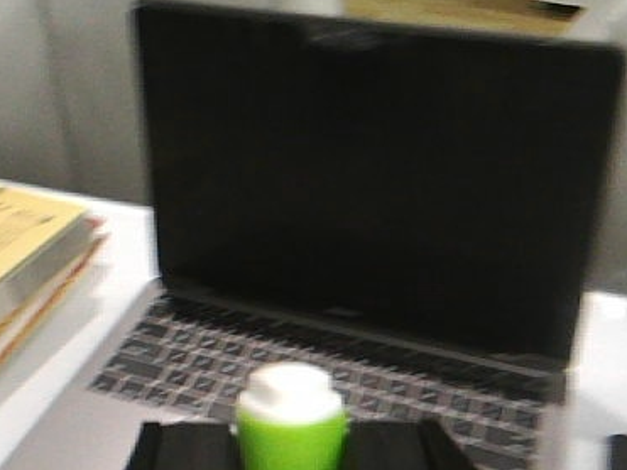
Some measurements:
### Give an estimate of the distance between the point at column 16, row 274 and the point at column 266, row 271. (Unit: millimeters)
167mm

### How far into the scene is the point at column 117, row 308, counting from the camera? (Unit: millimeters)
604mm

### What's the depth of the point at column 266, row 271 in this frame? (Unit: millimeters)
582mm

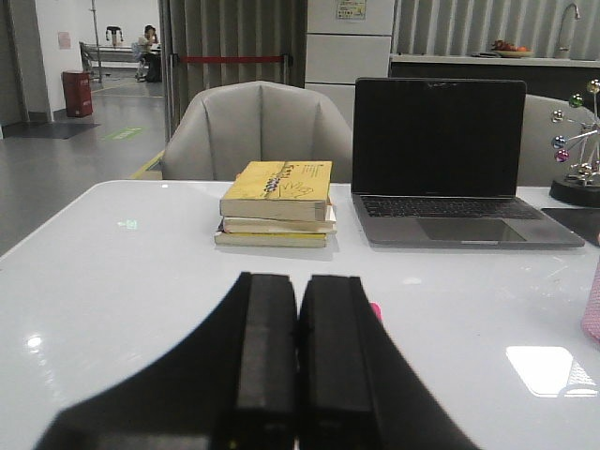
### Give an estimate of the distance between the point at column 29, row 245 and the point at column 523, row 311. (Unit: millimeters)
611mm

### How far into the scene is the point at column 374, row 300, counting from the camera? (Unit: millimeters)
506mm

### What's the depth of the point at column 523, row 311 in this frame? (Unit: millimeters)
491mm

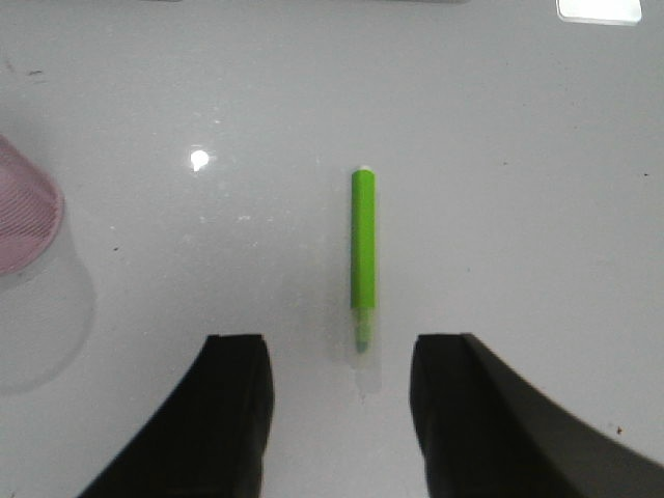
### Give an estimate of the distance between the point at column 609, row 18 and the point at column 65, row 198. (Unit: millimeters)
432mm

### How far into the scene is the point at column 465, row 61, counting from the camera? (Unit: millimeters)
393mm

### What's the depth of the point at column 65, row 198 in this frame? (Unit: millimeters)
347mm

